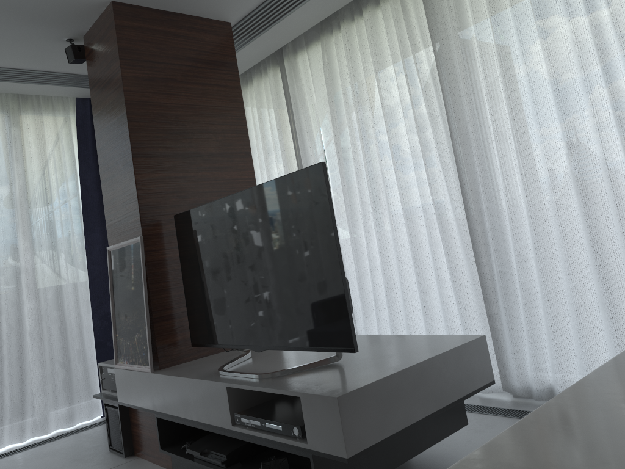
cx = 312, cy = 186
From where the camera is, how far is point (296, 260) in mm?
2149

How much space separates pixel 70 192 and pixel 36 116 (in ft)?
2.13

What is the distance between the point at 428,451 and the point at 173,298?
58.7 inches

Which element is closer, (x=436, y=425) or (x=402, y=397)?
(x=402, y=397)

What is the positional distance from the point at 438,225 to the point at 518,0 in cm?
130

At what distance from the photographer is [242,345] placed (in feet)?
8.12

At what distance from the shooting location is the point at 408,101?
3.41 m

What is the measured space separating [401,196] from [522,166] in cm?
84

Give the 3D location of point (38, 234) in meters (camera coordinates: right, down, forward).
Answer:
(-2.11, 0.37, 4.15)

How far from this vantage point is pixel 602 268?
8.24 ft

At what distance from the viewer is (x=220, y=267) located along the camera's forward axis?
2589 mm

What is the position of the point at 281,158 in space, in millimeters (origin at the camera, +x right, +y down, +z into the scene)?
(-253, -229, 4421)

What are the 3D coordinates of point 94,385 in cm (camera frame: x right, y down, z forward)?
(-169, 154, 418)

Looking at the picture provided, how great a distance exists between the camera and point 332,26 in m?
3.92

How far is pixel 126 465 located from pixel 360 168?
2276mm

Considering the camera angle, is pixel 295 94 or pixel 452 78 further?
pixel 295 94

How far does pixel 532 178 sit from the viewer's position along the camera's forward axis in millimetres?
2768

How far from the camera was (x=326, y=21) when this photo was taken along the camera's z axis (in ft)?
12.9

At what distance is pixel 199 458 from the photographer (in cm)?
246

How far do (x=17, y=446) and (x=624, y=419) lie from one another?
14.1ft

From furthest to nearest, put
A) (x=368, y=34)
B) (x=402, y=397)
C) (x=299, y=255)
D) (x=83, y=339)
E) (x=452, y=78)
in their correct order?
(x=83, y=339), (x=368, y=34), (x=452, y=78), (x=299, y=255), (x=402, y=397)

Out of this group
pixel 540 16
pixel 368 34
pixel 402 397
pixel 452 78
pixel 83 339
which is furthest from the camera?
pixel 83 339

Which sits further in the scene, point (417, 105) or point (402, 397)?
point (417, 105)
